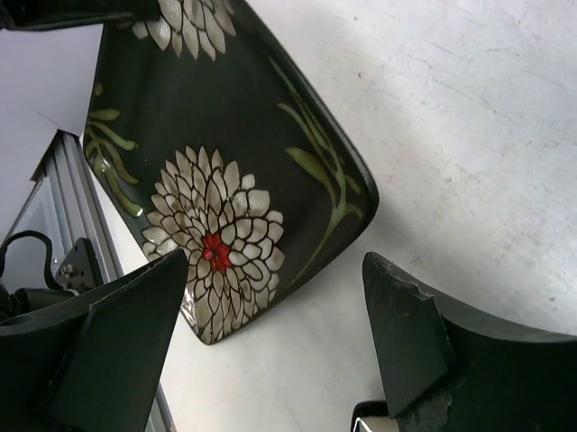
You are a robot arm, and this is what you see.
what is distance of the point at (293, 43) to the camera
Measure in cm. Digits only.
27.5
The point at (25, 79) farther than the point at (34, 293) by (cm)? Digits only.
15.6
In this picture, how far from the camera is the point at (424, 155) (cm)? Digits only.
19.1
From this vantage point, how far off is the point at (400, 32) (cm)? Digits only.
21.8
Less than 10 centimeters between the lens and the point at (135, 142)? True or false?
false
